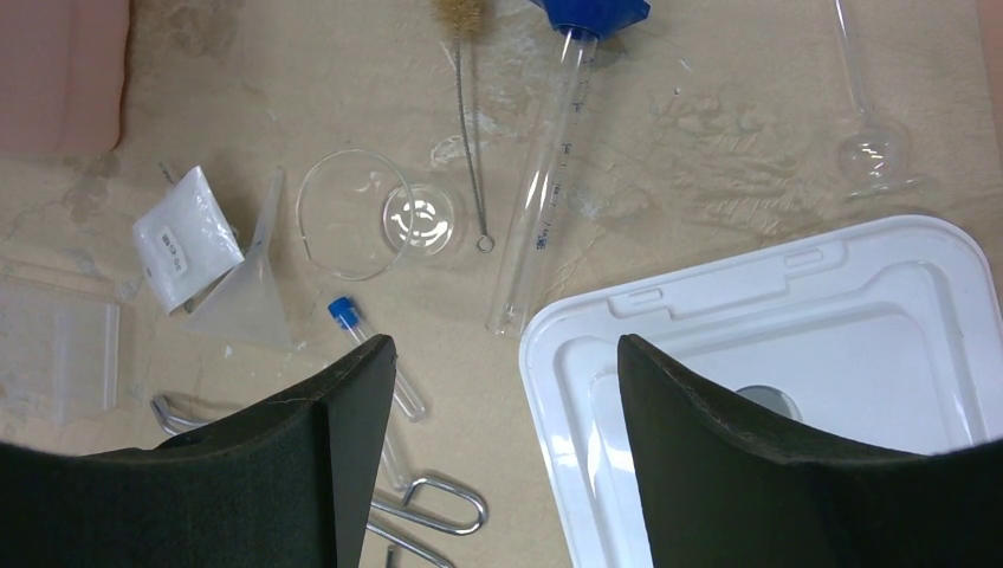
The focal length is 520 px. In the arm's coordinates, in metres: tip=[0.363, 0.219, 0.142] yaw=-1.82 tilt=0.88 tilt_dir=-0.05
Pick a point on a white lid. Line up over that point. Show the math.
White lid: pixel (845, 318)
Going straight down, the gripper lands at: (563, 312)
Gap right in the image ≈ 0.130 m
Gap up in the image ≈ -0.001 m
Image right, in the arm's axes = (cos(yaw), sin(yaw)) = (cos(-1.82), sin(-1.82)) = (-0.247, -0.969)
Image up, in the arm's axes = (-sin(yaw), cos(yaw)) = (0.969, -0.247)
Move = gap right * image right + gap up * image up = 0.130 * (-0.247, -0.969) + (-0.001) * (0.969, -0.247) = (-0.033, -0.126) m
Goal = tip + move = (0.363, 0.219) + (-0.033, -0.126) = (0.330, 0.093) m
Length of the move = sqrt((-0.033)^2 + (-0.126)^2) = 0.130 m
Lined up to begin with (within 0.02 m)? 0.130 >= 0.02, so no
